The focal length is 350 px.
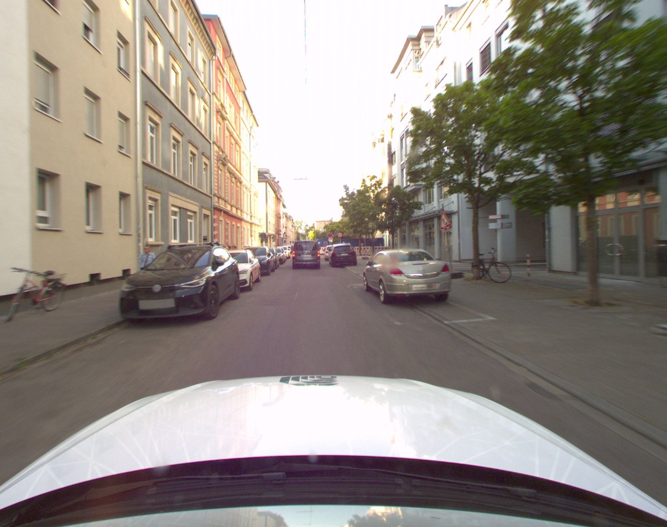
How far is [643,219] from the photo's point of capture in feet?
38.6

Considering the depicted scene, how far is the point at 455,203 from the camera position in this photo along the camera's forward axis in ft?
80.4

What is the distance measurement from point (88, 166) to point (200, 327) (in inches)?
260

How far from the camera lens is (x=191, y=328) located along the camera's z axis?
6.59 m

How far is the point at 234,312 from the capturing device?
26.5 ft

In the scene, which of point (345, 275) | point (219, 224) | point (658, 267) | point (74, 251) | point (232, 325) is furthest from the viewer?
point (219, 224)

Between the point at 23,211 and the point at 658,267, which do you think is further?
the point at 658,267

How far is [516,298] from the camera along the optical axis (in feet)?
30.0

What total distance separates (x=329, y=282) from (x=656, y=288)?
32.5ft

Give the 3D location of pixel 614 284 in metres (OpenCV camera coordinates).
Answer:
(8.45, 0.58, 11.51)

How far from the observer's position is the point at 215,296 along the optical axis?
7463mm

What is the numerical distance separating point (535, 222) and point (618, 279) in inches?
497

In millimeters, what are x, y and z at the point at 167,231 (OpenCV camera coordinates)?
(-7829, -1483, 15590)

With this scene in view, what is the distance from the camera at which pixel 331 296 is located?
10619 mm

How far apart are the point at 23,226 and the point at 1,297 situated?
1557mm

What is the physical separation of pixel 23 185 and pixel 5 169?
1.72 feet

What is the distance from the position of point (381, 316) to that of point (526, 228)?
20.3 meters

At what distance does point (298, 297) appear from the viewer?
33.8 feet

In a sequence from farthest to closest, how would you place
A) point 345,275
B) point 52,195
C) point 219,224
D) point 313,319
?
point 219,224 → point 345,275 → point 52,195 → point 313,319

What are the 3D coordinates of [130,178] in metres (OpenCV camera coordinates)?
(-7.38, -3.03, 11.80)

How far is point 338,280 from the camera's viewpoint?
51.4ft

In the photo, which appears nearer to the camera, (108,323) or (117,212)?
(108,323)

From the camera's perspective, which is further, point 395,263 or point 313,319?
point 395,263
